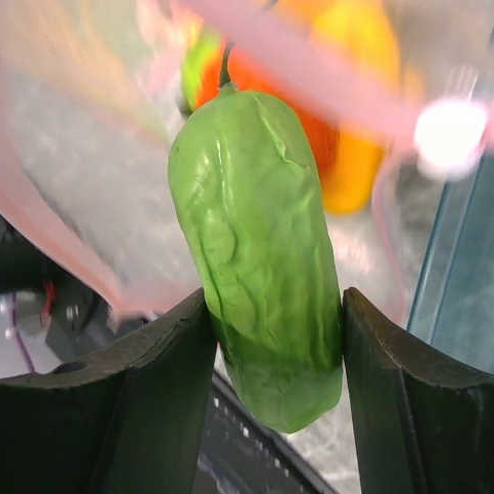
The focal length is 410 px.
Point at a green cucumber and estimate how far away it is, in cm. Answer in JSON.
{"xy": [255, 237], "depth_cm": 10.2}
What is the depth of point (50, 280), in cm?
46.0
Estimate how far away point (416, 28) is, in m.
0.27
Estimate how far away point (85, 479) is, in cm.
6.0
